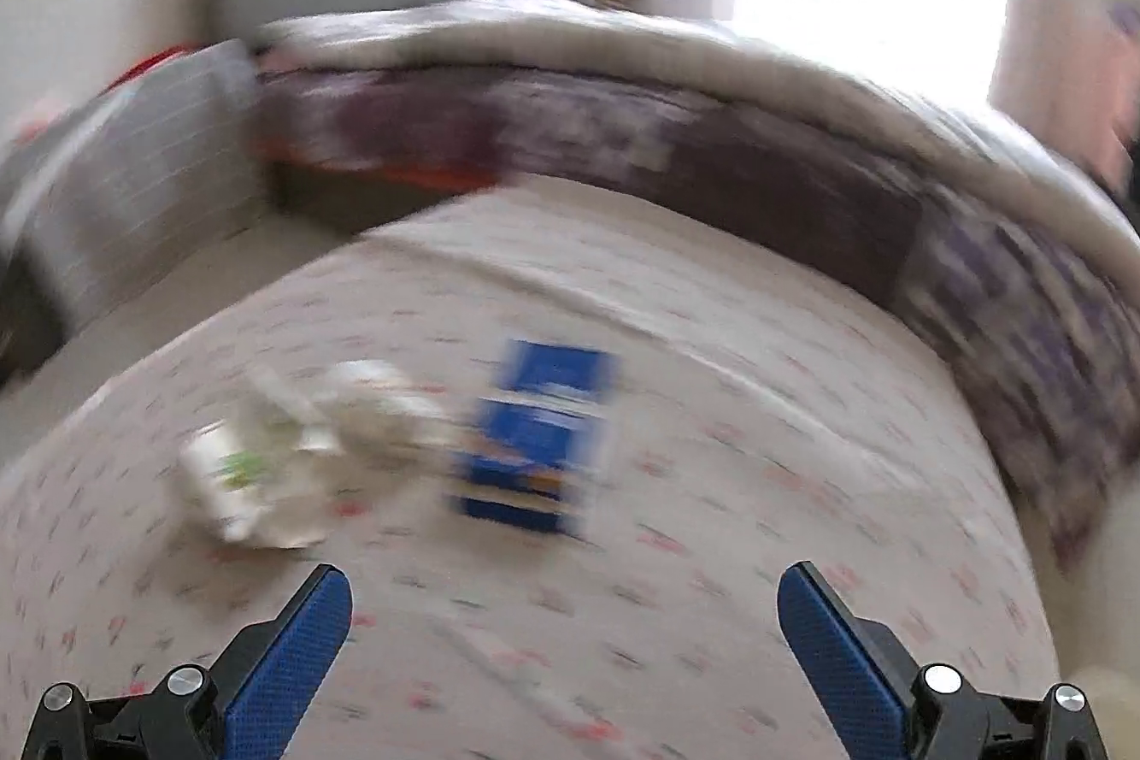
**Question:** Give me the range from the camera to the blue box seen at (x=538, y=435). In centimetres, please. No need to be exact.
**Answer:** approx. 25cm

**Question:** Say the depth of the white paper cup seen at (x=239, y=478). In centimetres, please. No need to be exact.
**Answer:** approx. 22cm

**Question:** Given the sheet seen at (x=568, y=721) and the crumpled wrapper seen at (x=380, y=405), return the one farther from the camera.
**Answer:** the crumpled wrapper

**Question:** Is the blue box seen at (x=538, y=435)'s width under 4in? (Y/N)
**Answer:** Y

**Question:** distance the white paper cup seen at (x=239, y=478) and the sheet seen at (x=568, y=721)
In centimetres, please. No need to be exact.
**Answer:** approx. 18cm

